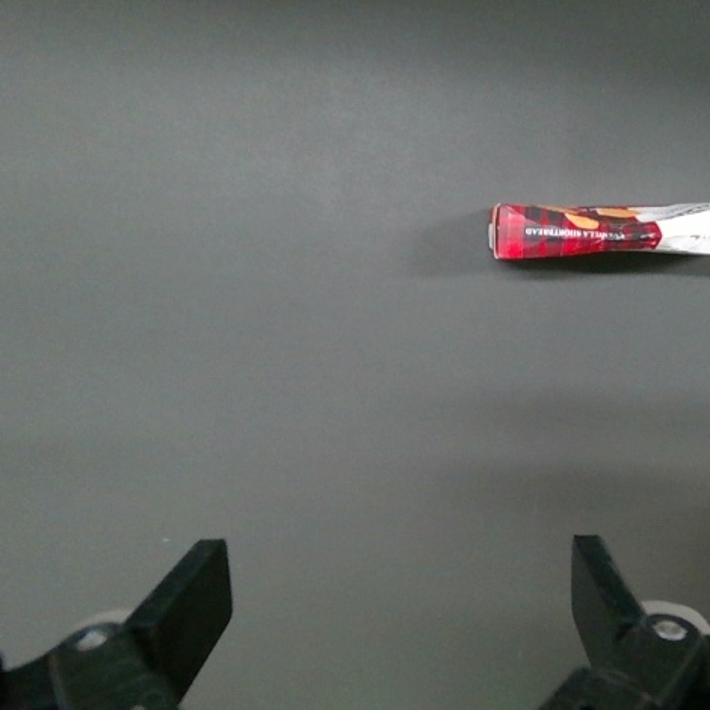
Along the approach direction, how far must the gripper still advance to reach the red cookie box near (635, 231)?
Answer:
Roughly 10.9 in
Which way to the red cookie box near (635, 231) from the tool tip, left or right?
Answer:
Right
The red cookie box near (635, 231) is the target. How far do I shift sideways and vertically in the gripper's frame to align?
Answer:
Right 6.1 in; up 3.8 in
